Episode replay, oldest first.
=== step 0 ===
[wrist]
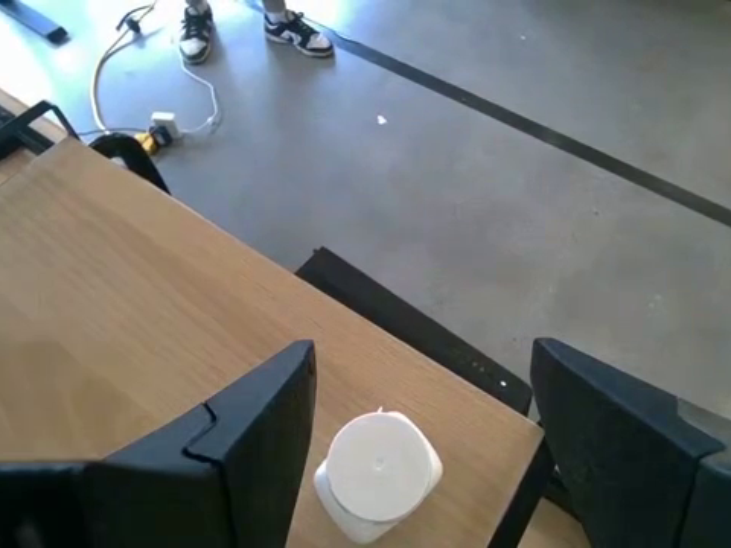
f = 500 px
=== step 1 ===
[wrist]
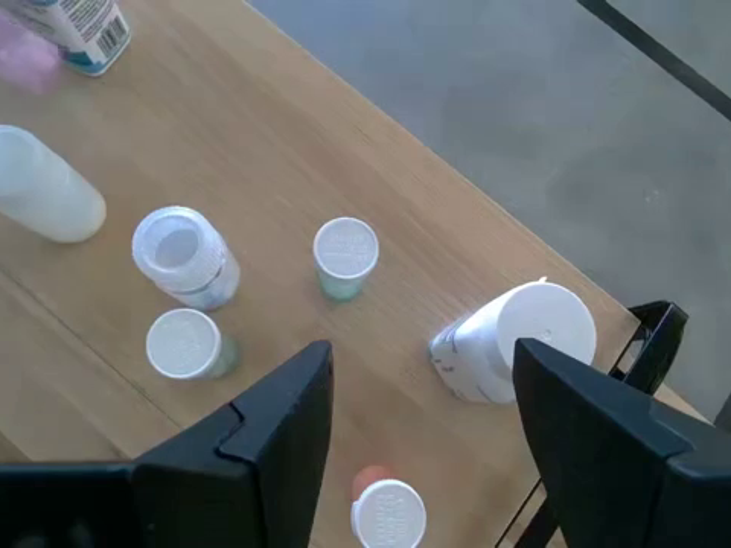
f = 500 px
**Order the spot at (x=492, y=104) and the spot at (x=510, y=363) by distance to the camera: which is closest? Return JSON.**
{"estimate": "spot at (x=510, y=363)"}

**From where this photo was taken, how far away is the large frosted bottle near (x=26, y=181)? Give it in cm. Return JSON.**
{"estimate_cm": 19.9}

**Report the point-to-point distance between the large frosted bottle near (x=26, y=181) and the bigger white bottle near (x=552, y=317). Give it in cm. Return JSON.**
{"estimate_cm": 21.0}

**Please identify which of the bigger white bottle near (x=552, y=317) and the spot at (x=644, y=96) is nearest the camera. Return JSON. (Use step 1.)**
{"estimate": "bigger white bottle near (x=552, y=317)"}

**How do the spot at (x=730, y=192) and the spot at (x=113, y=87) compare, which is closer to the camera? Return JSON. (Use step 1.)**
{"estimate": "spot at (x=113, y=87)"}

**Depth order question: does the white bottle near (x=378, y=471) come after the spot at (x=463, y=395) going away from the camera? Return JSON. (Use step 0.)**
{"estimate": false}

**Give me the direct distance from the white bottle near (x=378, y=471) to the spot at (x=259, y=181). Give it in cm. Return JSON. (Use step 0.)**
{"estimate_cm": 147.7}

